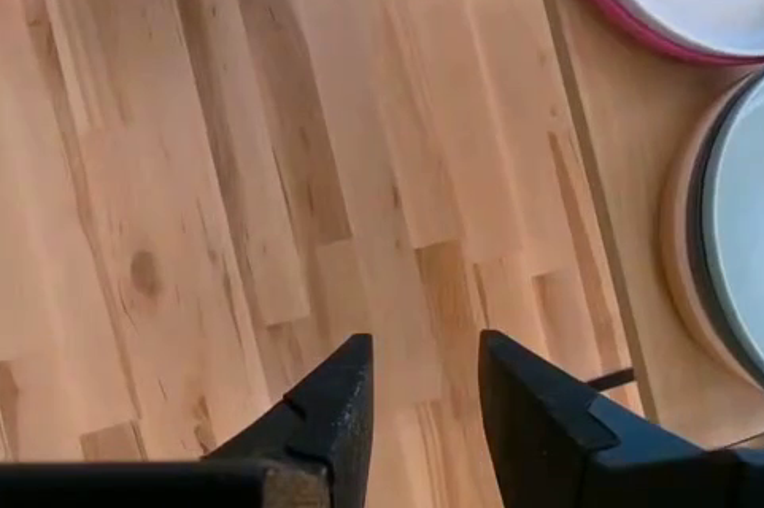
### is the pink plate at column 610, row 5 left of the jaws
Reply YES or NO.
NO.

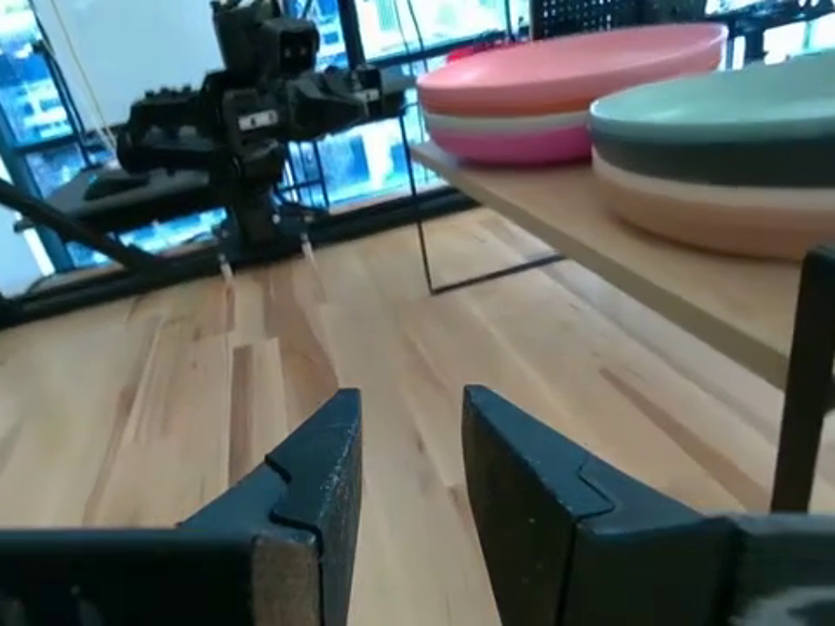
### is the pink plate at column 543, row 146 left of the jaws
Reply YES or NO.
NO.

